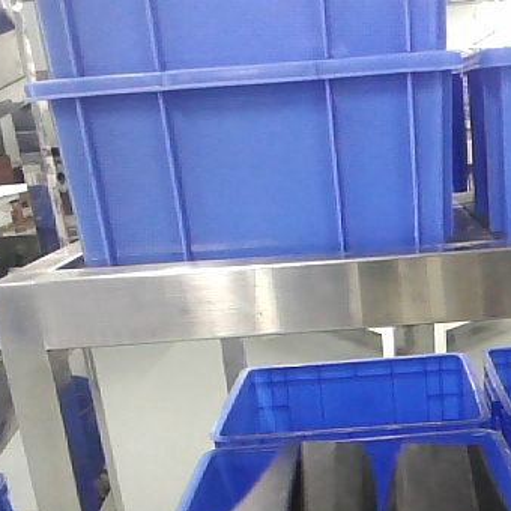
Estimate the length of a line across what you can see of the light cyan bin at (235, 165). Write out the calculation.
Physical size ≈ 31.9 cm
Opposite edges: (70, 178), (449, 149)
Size in the image = sqrt((449 - 70)^2 + (178 - 149)^2) = 380 px
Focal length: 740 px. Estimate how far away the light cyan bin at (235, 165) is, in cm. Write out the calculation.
Distance from the camera = focal length * physical size / size in the image = 740 * 31.9 / 380 = 62.1 cm
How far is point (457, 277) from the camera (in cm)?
60.1
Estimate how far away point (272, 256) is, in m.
0.641
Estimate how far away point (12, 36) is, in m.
1.111
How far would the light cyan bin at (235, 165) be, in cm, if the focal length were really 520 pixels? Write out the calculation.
Distance from the camera = focal length * physical size / size in the image = 520 * 31.9 / 380 = 43.7 cm
